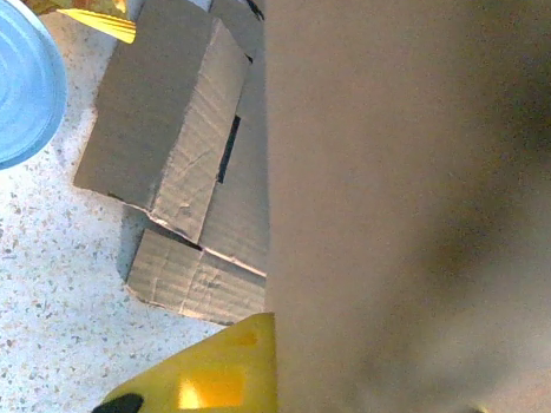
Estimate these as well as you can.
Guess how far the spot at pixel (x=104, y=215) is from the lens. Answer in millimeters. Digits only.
278
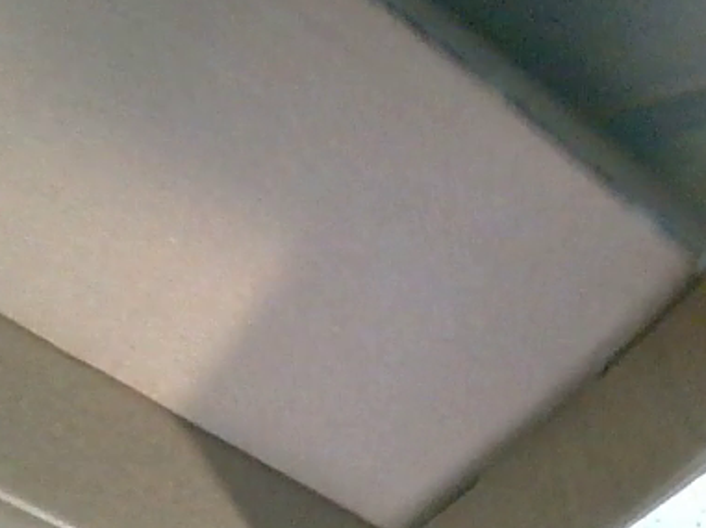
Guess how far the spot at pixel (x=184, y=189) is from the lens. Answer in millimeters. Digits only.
213
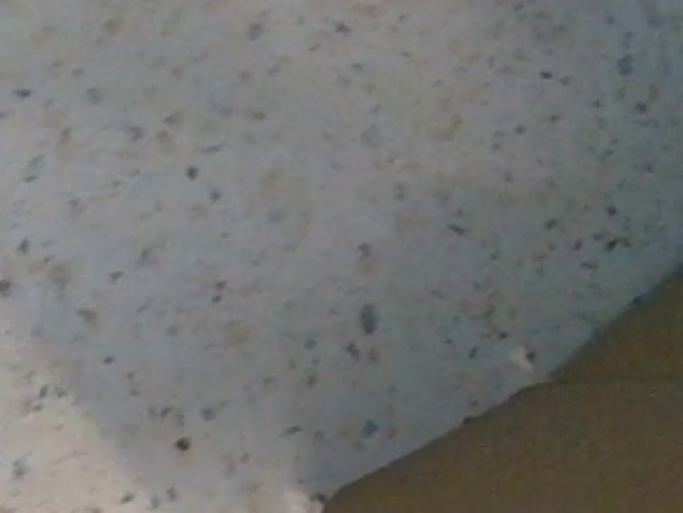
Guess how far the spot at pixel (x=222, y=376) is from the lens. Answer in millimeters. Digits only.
153
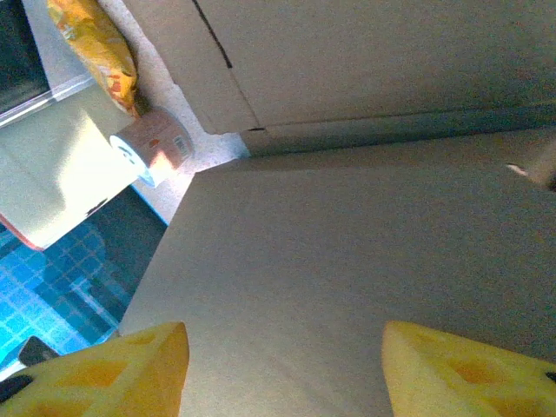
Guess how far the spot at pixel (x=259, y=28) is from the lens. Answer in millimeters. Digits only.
216
